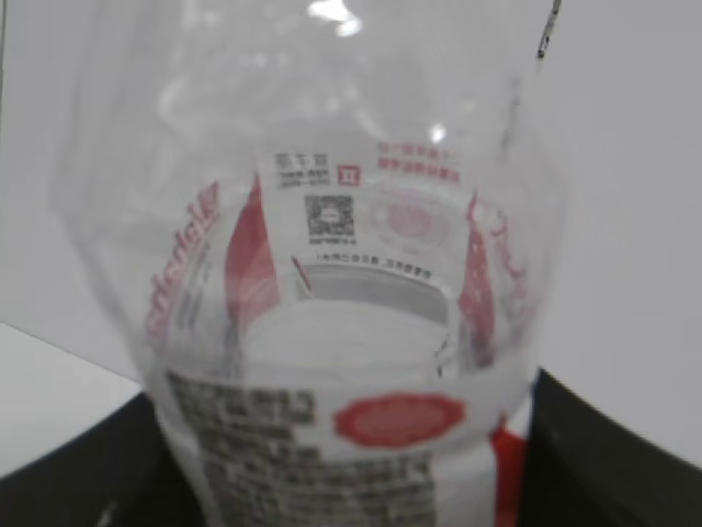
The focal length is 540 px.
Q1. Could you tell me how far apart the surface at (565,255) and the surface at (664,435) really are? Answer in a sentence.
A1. The surface at (565,255) and the surface at (664,435) are 11.6 cm apart.

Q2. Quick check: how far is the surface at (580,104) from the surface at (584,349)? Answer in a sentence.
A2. The 3D distance between the surface at (580,104) and the surface at (584,349) comes to 13.4 cm.

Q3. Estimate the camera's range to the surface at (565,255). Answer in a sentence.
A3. The depth of the surface at (565,255) is 29.5 cm.

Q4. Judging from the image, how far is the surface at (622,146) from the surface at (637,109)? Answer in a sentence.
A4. A string stretched from the surface at (622,146) to the surface at (637,109) would measure 1.9 cm.

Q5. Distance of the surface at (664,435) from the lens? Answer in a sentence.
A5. The surface at (664,435) is at a depth of 30.2 cm.

